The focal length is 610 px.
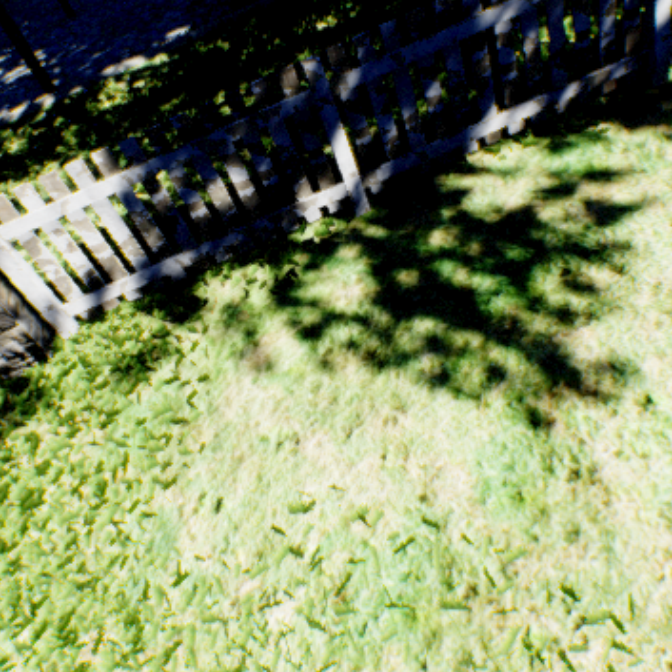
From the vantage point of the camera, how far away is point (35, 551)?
353cm

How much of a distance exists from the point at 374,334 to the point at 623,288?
1458 mm

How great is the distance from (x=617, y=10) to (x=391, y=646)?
221 inches

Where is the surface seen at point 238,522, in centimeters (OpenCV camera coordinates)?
(-52, 96, 334)

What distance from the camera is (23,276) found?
4246mm

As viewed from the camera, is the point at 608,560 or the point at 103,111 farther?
the point at 103,111

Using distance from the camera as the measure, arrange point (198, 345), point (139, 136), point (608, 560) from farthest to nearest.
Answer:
point (139, 136) → point (198, 345) → point (608, 560)

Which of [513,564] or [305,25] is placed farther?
[305,25]

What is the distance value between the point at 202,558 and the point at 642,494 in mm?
2099

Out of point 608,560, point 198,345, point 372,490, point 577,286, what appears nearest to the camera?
point 608,560

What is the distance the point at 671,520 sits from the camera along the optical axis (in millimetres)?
2779

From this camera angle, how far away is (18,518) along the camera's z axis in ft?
12.3

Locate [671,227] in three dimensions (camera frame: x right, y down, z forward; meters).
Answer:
(2.01, -0.68, 3.76)

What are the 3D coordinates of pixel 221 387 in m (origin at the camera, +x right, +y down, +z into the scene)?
(-0.75, 0.31, 3.99)

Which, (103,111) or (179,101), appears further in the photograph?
(103,111)

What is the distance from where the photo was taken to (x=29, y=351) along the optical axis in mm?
4548

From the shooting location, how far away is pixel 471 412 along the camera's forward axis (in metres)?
3.36

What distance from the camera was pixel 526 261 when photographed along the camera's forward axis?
3921 millimetres

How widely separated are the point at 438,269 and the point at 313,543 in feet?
6.29

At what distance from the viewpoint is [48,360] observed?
465cm

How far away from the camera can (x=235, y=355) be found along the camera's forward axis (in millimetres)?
4142

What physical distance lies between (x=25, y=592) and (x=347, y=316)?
95.3 inches

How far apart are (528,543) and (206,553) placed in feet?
5.18
